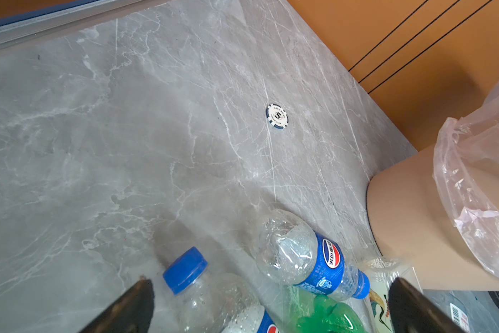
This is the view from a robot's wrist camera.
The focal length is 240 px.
The lateral shift required before the jaws line up with the bin near (420, 212) is 20 centimeters to the right.
In this image, the poker chip near (277, 116) sits on the gripper's right.
The approach-axis offset between the TCP and the poker chip near (277, 116) is 29 centimeters.
